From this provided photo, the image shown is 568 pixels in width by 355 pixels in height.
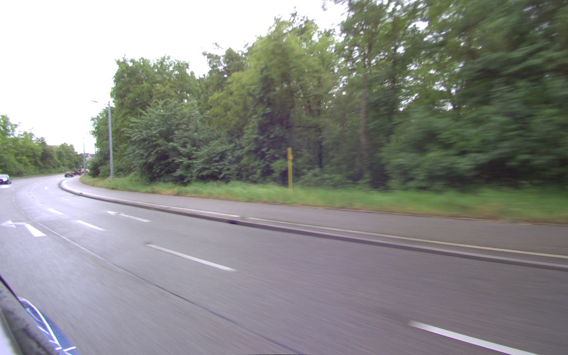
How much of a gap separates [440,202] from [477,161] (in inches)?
71.7

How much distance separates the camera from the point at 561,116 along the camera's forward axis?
25.3 feet

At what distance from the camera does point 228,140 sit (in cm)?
2815

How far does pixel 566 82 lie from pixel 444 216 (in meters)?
4.74

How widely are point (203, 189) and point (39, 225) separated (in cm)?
811

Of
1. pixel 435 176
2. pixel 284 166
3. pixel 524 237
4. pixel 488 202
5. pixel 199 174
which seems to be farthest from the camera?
pixel 199 174

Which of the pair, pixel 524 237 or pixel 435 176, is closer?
pixel 524 237

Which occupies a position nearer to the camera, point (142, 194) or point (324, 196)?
point (324, 196)

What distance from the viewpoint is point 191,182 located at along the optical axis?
20.1m

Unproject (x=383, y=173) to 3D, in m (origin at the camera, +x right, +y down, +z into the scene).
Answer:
(5.20, -0.16, 14.79)

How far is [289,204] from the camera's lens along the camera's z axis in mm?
11905

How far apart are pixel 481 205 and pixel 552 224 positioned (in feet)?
4.92

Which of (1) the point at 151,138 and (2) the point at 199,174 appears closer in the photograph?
(2) the point at 199,174

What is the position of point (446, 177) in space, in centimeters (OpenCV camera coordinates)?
(574, 2, 1017)

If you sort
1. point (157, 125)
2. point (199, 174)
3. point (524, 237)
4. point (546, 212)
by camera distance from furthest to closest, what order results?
point (157, 125) → point (199, 174) → point (546, 212) → point (524, 237)

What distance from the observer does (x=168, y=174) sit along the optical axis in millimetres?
24443

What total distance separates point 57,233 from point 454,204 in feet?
37.1

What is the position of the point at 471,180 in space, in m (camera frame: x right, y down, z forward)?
(6.39, 0.13, 9.82)

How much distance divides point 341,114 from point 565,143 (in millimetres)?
9467

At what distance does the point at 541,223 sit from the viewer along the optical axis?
268 inches

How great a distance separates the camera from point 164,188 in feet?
70.0

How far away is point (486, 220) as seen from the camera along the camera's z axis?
749 cm

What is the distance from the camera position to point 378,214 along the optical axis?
30.3ft
